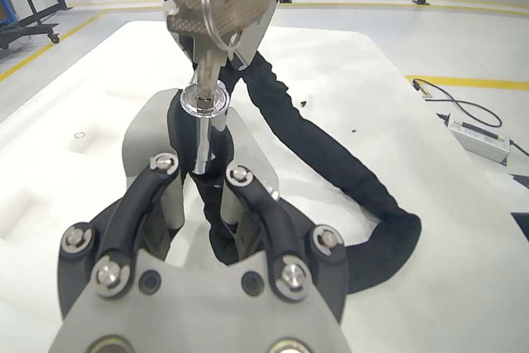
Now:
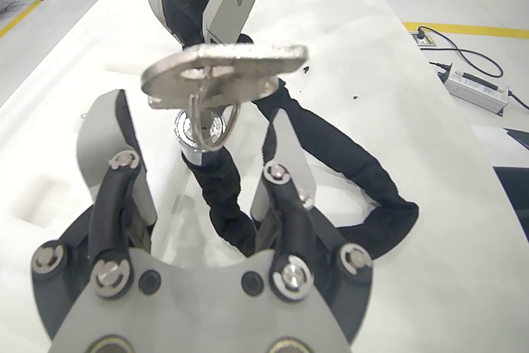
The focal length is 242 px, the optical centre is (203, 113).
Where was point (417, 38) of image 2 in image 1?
[413, 87]
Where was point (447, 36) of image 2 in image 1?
[443, 88]
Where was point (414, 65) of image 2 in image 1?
[412, 103]
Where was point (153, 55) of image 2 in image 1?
[159, 85]
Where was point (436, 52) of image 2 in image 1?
[433, 102]
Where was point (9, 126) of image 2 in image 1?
[1, 141]
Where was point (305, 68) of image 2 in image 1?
[303, 102]
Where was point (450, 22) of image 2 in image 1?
[445, 75]
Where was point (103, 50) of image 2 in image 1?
[107, 77]
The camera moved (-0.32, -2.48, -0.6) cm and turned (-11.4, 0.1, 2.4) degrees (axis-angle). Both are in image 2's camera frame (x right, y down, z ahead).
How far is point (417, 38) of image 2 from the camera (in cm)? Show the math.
Same point in image 1: (413, 87)
Lens distortion: too large to triangulate
Depth ≈ 129.4 cm
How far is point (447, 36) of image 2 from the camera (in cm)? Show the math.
Same point in image 1: (443, 88)
Lens distortion: too large to triangulate
Depth ≈ 129.5 cm
